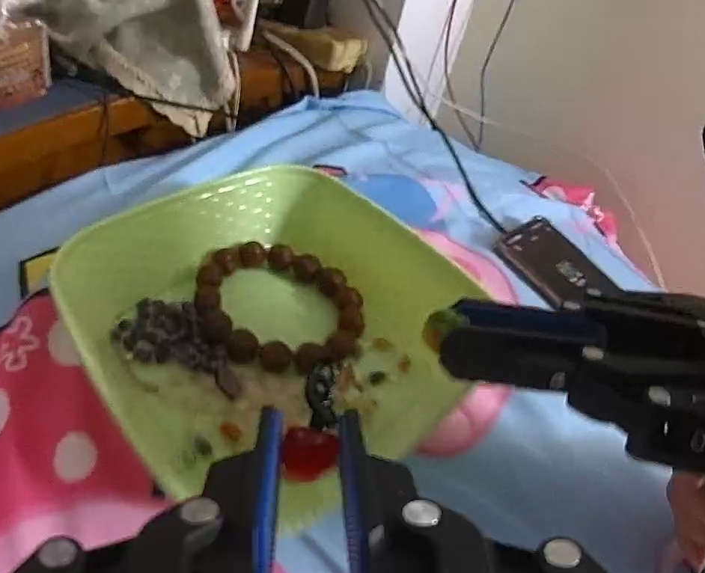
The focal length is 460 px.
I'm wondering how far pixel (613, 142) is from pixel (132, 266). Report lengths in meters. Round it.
0.52 m

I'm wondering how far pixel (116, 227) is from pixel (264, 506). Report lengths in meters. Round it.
0.18 m

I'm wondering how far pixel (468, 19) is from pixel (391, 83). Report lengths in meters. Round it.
0.15 m

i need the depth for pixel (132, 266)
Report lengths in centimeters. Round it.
22 cm

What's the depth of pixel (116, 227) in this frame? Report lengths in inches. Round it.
8 in

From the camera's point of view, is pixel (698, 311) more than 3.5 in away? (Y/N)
Y

